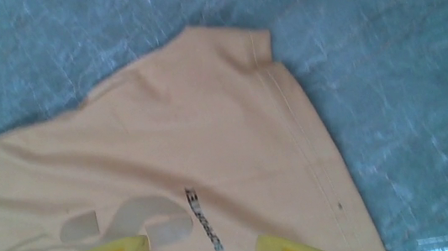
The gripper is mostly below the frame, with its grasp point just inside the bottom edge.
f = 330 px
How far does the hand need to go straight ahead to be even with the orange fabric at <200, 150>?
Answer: Around 11.0 cm.
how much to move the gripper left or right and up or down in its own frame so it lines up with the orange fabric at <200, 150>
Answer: 0.1 cm left / 3.1 cm down.
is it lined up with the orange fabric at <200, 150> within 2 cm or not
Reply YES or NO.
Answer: NO.
